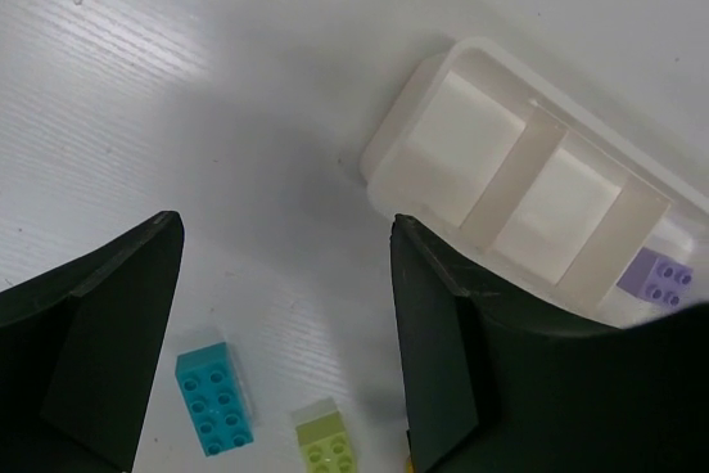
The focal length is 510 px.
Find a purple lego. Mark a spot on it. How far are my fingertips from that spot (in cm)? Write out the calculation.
Where the fingertips would meet: pixel (277, 225), depth ≈ 14.9 cm
Purple lego: pixel (655, 279), depth ≈ 33.3 cm
Ahead = object depth - fingertip depth = 33.3 - 14.9 = 18.4 cm
Right of the fingertips ≈ 24.5 cm
Down from the fingertips ≈ 5.7 cm
Total distance = √(ahead² + right² + down²) = √(18.4² + 24.5² + 5.7²) = 31.2 cm
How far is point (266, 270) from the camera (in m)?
0.313
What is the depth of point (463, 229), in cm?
32.4
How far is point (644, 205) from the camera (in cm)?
31.3
